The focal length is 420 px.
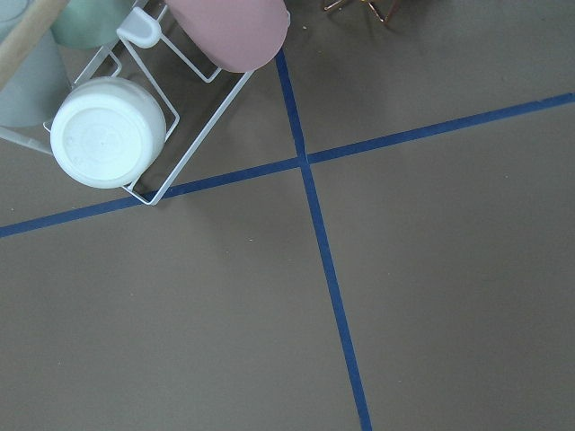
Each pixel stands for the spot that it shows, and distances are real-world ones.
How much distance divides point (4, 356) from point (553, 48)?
620 millimetres

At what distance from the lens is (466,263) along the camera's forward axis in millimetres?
404

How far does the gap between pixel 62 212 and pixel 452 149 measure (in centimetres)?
38.9

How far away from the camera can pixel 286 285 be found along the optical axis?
408mm

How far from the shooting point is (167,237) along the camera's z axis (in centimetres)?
41.2

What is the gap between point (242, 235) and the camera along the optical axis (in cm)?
41.0

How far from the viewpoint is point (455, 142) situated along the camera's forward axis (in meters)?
0.41

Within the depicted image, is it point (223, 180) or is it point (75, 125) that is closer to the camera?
point (75, 125)

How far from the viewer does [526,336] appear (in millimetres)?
401

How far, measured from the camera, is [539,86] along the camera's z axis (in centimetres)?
40.5

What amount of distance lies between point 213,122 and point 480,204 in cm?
27.2

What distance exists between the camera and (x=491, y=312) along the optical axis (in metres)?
0.40

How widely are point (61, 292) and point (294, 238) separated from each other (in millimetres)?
236

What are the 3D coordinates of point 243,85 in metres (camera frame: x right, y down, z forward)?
(-0.044, -0.131, 0.413)

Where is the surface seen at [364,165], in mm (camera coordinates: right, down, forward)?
(75, -51, 408)
